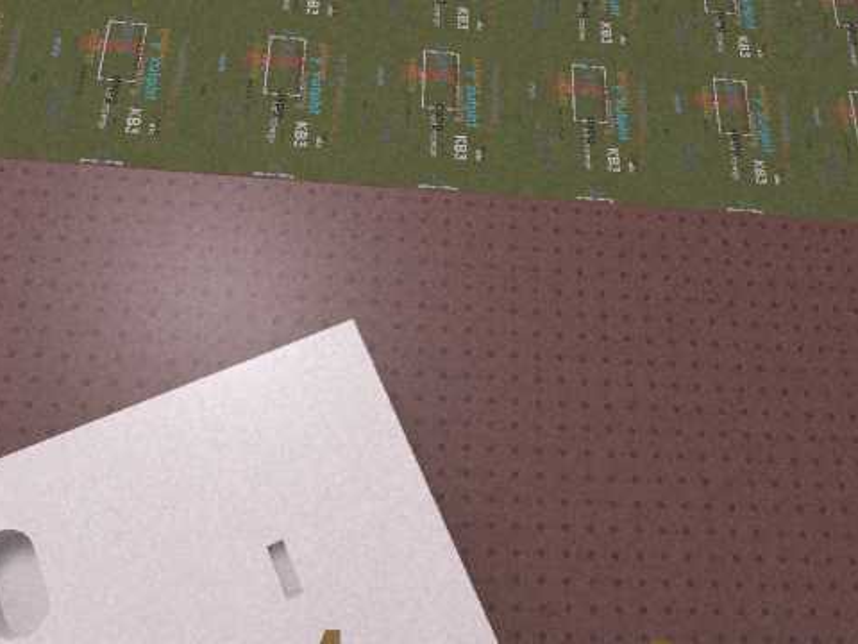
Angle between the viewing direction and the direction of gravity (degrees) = 19
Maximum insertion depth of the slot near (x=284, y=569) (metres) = 0.005
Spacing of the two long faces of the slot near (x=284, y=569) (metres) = 0.005
